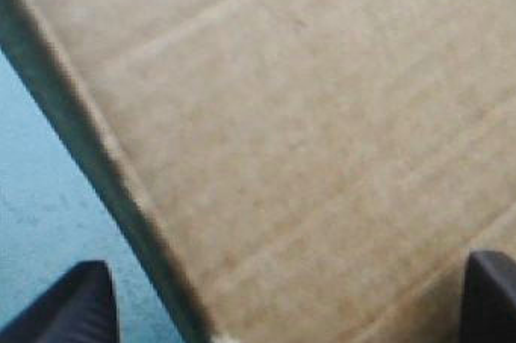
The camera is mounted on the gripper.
To bring the fingertips to the box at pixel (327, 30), the gripper must move 6 mm right, 43 mm up and 13 mm forward.
